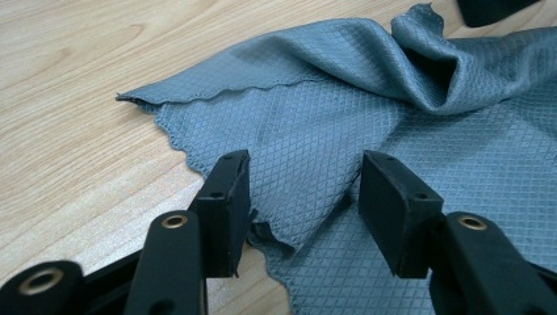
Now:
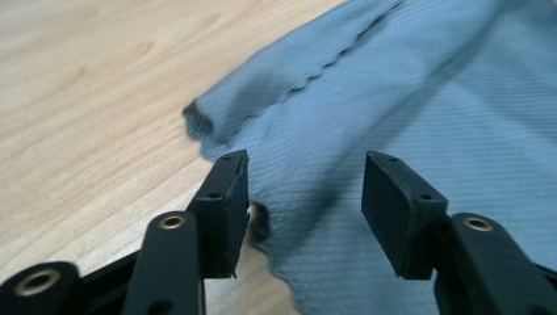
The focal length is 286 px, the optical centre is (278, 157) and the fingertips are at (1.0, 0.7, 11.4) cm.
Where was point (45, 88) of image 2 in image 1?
[23, 68]
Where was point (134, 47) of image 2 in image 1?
[124, 28]
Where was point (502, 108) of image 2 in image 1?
[524, 113]
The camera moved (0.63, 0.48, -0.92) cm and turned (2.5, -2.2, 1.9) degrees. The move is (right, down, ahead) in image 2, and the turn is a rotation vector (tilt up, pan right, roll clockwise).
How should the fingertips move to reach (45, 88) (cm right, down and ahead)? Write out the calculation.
Match in image 1: (23, 68)
Lens distortion: small
With the camera's turn undone = (23, 68) rotated by (-2.5, 2.2, -1.9) degrees = (42, 92)
Shift in y = 92 - 88 = 4 px, too small to triangulate
Depth: about 16.5 cm
Right of the camera: about -13.6 cm
Down from the camera: about -4.1 cm
From the fingertips = (right, down, depth) - fingertips = (-13.6, -4.1, 16.5) - (1.0, 0.7, 11.4) = (-14.6, -4.8, 5.1) cm
Is that point where the fingertips would close? no
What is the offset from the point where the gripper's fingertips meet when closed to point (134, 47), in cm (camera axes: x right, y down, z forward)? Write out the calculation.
Match in image 1: (124, 28)
Lens distortion: small
With the camera's turn undone = (124, 28) rotated by (-2.5, 2.2, -1.9) degrees = (137, 50)
Shift in x = 137 - 134 = 3 px, too small to triangulate
Depth: about 18.3 cm
Right of the camera = (x - centre x) * depth / focal length = (134 - 278) * 18.3 / 286 = -9.2 cm
Down from the camera = (y - centre y) * depth / focal length = (47 - 157) * 18.3 / 286 = -7.0 cm
From the fingertips = (right, down, depth) - fingertips = (-9.2, -7.0, 18.3) - (1.0, 0.7, 11.4) = (-10.2, -7.7, 6.9) cm
Is that point where the fingertips would close? no
